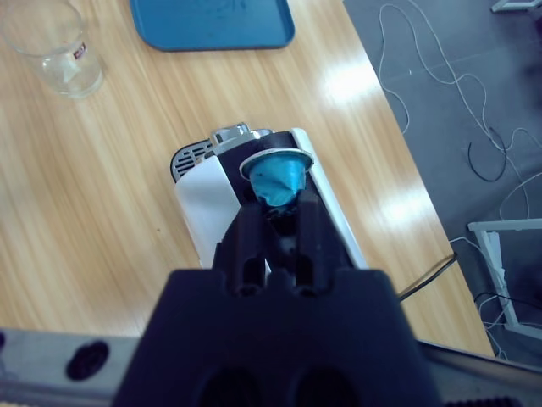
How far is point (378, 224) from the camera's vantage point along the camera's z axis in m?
0.431

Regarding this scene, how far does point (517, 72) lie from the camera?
6.471 feet

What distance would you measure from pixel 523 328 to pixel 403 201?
179.0cm

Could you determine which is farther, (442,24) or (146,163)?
(442,24)

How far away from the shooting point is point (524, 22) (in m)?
2.158

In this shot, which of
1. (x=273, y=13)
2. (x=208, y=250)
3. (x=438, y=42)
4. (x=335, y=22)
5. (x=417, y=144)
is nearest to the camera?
(x=208, y=250)

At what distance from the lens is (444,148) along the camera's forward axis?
1.571 meters

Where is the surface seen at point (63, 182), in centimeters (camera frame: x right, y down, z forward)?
(-25.1, -3.7, 29.0)

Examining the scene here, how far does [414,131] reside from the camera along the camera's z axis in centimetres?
150.8

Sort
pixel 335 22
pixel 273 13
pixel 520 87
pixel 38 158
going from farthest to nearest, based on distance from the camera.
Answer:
pixel 520 87 → pixel 335 22 → pixel 273 13 → pixel 38 158

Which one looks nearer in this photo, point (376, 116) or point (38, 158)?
point (38, 158)

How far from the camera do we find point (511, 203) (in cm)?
173.2

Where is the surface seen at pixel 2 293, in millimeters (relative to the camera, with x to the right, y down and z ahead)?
(-297, 86, 259)

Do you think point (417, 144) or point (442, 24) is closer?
point (417, 144)

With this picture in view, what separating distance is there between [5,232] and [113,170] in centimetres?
12.9

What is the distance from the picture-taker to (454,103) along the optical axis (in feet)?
5.426

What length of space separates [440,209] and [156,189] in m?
1.643

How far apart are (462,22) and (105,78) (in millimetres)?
2526

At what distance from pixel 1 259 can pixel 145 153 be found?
19.2cm

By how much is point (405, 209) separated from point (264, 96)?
0.311 metres

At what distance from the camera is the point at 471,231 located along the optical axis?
156.7cm

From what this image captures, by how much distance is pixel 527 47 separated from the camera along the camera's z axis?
6.873ft

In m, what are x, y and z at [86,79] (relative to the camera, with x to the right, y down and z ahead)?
(-0.226, -0.160, 0.292)
